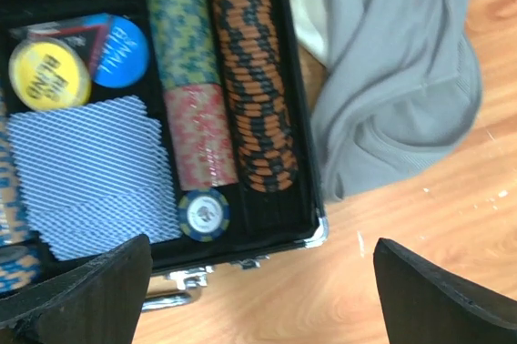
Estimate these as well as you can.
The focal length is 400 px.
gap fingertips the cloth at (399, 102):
0.206 metres
